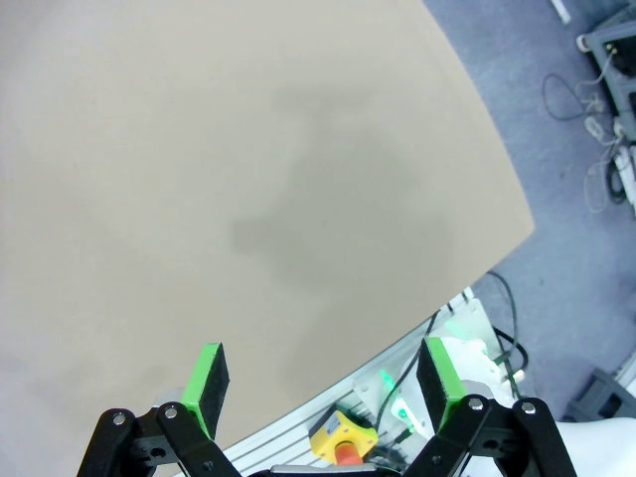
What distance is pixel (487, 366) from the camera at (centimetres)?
47.8
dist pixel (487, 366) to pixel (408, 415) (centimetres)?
14.3
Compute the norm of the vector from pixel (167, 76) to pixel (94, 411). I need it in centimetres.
36.5
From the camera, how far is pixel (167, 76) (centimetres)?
27.9
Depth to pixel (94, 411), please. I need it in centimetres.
32.8
